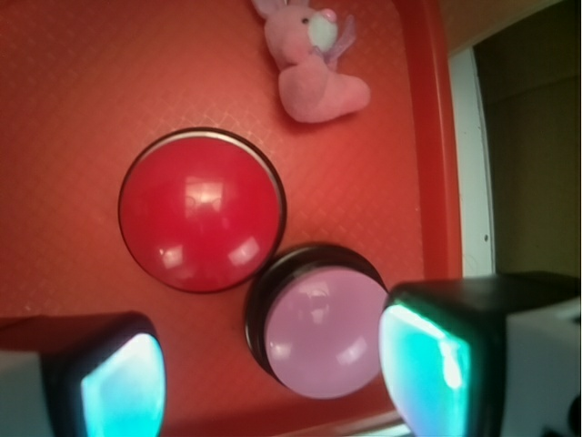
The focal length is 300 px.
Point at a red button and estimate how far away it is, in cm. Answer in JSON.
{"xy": [201, 212], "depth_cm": 13.4}
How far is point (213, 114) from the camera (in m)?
0.165
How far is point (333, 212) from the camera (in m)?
0.181
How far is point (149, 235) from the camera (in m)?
0.133
